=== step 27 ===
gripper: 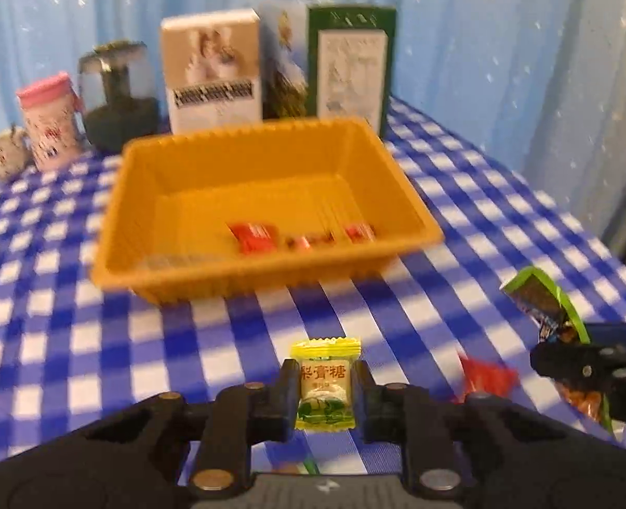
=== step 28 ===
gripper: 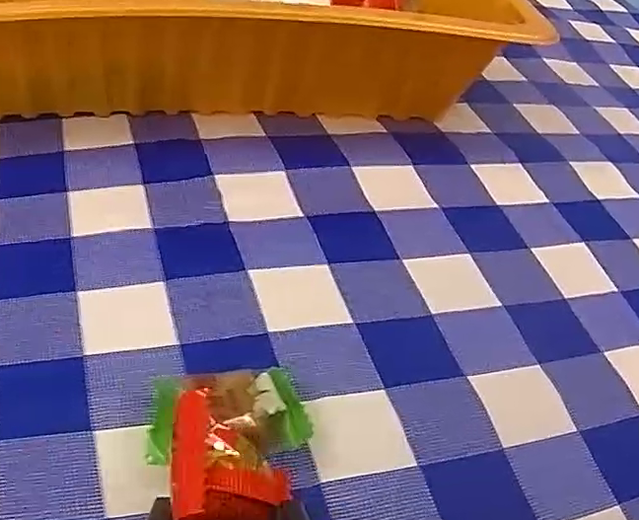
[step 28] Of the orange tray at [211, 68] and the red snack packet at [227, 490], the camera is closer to the red snack packet.
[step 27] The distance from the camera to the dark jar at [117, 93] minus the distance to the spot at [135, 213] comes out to 0.16 m.
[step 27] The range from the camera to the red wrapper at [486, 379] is 0.23 m.
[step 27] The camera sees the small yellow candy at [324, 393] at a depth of 0.13 m.
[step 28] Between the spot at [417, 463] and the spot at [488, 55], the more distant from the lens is the spot at [488, 55].
